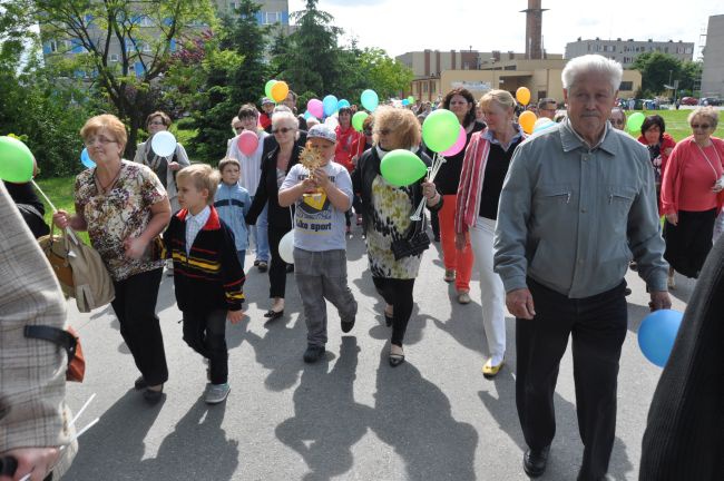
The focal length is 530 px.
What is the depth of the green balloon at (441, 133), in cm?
415.2
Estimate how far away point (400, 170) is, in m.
3.652
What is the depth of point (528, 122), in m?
7.371
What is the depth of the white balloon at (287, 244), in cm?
474.2
